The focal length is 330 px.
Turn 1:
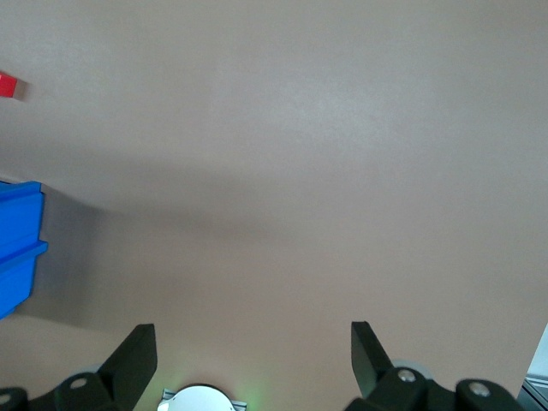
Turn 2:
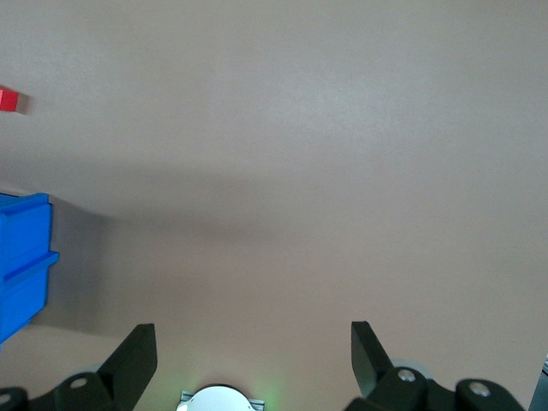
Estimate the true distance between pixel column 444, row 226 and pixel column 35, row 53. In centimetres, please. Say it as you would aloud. Eighty-two centimetres
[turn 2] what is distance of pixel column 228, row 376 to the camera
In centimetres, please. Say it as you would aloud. Seventy-three centimetres
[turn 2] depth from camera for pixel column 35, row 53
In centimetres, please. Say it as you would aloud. Fifty-eight centimetres
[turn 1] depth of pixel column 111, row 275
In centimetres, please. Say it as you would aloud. Sixty-seven centimetres
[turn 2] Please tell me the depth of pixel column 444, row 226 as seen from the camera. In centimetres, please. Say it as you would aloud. Sixty-five centimetres
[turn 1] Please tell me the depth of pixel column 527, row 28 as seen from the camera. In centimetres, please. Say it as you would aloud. Fifty-seven centimetres
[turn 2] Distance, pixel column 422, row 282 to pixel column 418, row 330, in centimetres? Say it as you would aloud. Eleven centimetres
